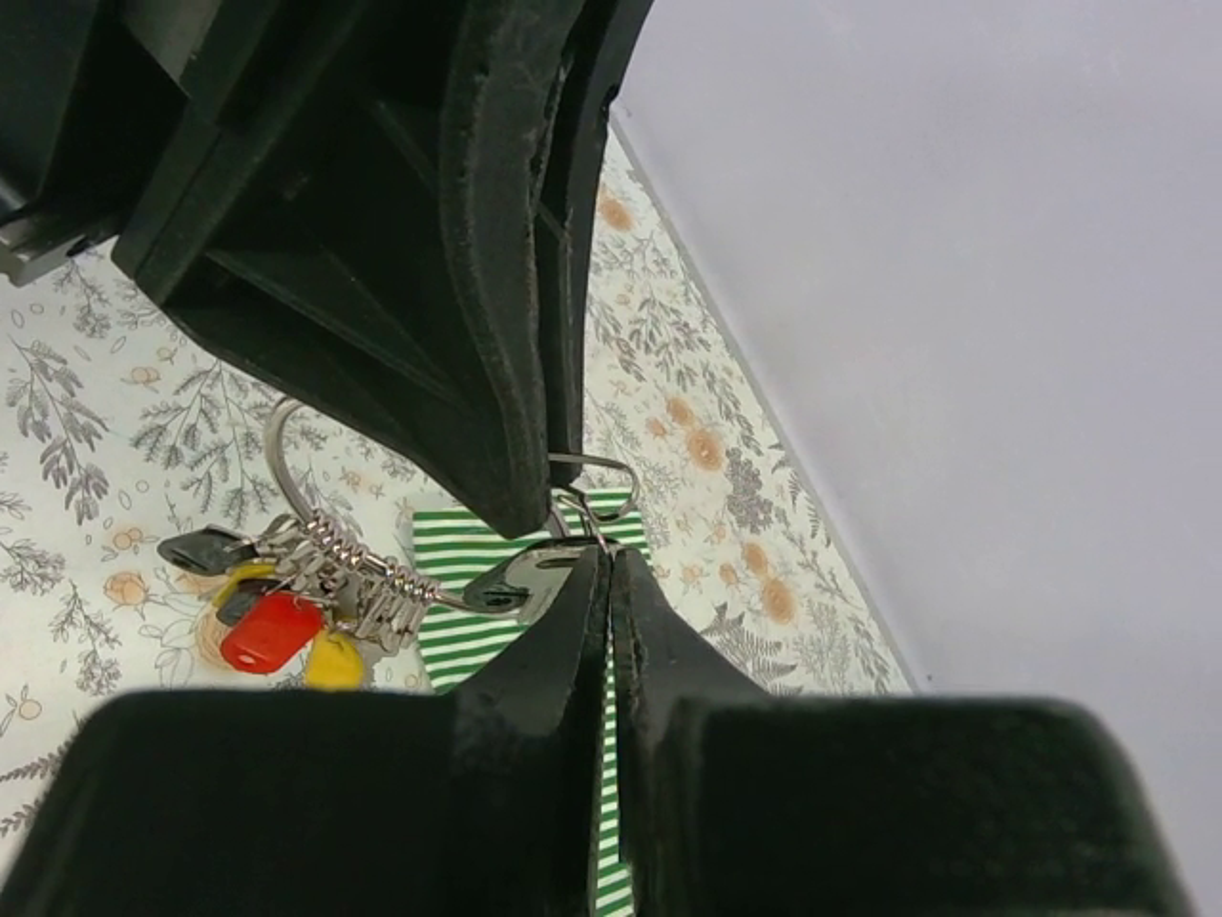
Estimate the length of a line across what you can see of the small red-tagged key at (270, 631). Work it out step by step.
Real size ≈ 2.0 cm
Edge pixels: (250, 611), (293, 654)
Size in pixels = √((293 − 250)² + (654 − 611)²) = 61 px
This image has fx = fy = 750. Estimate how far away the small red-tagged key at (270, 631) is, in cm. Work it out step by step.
Distance from the camera = focal length × real size / size in pixels = 750 × 2.0 / 61 = 24.6 cm
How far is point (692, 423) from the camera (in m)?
0.684
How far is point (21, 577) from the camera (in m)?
0.356
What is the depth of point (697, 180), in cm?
78.9
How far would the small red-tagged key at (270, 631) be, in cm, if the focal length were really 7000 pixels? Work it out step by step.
Distance from the camera = focal length × real size / size in pixels = 7000 × 2.0 / 61 = 229.5 cm
